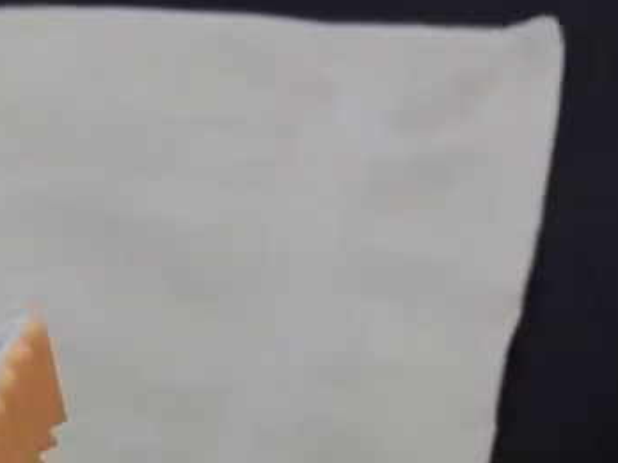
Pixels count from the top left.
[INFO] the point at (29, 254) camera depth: 37.1 centimeters
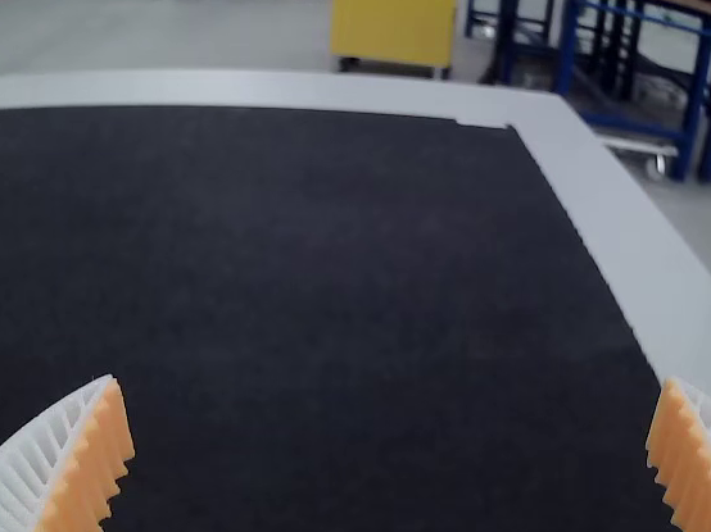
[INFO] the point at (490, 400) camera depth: 41.5 centimeters
